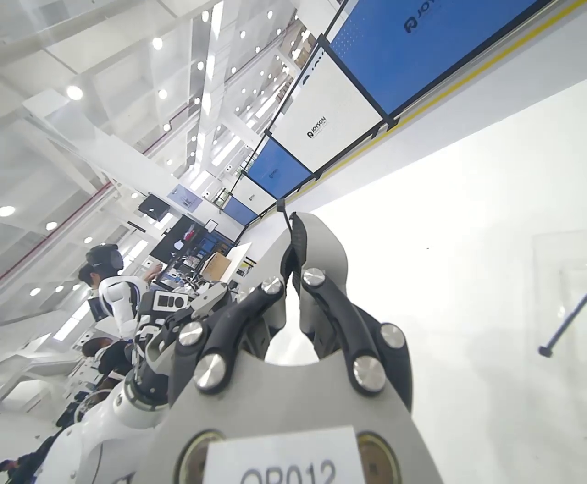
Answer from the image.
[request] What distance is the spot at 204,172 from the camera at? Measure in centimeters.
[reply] roughly 539.1 cm
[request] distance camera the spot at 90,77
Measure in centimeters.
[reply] roughly 273.5 cm
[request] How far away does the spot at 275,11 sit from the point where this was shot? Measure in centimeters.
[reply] roughly 485.6 cm
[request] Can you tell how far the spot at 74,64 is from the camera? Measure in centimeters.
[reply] roughly 256.8 cm
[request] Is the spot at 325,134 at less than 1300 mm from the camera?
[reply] no
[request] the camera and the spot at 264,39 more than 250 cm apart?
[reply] yes
